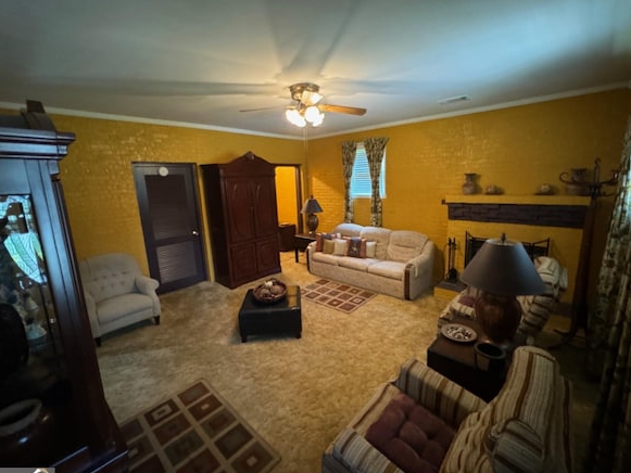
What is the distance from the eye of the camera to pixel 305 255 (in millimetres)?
6283

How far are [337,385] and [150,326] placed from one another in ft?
8.93

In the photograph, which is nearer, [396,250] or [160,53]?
[160,53]

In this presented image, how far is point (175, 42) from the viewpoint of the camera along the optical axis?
6.45ft

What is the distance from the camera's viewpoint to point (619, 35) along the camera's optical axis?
194cm

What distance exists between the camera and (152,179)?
4515mm

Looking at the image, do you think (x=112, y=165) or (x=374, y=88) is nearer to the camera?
(x=374, y=88)

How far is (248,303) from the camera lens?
345 centimetres

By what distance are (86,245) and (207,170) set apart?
2.05 metres

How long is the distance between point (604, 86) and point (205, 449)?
5.44 meters

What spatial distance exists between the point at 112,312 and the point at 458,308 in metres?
3.98

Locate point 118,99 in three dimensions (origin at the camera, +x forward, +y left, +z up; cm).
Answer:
(325, 226, 159)

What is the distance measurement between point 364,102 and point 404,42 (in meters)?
1.64

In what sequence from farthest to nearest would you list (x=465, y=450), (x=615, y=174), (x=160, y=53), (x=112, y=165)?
(x=112, y=165) > (x=615, y=174) > (x=160, y=53) > (x=465, y=450)

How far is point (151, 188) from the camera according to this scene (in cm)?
452

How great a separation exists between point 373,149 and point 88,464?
17.5ft

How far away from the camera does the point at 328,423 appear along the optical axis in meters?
2.19

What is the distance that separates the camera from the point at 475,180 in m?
4.23

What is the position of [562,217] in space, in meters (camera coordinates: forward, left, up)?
(3.41, -3.15, 0.25)

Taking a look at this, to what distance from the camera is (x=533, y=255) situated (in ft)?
12.0

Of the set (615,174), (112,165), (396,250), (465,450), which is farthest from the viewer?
(396,250)

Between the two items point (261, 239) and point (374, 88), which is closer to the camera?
point (374, 88)

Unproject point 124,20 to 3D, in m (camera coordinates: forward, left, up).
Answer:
(1.68, 1.14, 1.30)
